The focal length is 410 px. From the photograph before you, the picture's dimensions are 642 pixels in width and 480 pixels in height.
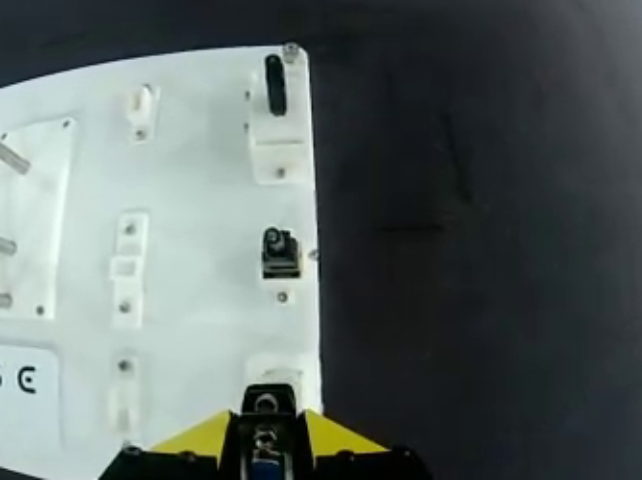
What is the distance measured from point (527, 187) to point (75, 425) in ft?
0.94

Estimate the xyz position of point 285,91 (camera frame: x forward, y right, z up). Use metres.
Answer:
(0.175, -0.015, 0.068)

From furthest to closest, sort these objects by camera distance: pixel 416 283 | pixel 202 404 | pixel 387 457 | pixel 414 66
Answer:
pixel 414 66 → pixel 416 283 → pixel 202 404 → pixel 387 457

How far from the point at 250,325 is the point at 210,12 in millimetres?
209

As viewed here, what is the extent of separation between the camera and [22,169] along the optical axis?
0.19 metres

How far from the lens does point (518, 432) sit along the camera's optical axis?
0.620 feet

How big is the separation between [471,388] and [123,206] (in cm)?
20.7

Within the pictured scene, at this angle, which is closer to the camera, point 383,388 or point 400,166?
point 383,388

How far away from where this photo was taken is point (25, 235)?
0.598ft

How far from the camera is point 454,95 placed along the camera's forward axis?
0.773 ft

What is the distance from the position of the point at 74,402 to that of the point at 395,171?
21.1 cm

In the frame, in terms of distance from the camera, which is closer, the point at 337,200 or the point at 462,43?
the point at 337,200

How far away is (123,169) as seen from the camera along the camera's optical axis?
0.20m

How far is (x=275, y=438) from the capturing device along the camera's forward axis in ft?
0.32

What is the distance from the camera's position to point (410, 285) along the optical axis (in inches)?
8.06

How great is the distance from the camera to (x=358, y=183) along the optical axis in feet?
0.71

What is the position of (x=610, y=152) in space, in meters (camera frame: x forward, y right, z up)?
(0.238, 0.212, 0.067)

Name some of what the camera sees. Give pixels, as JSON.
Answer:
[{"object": "socket", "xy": [266, 400]}]
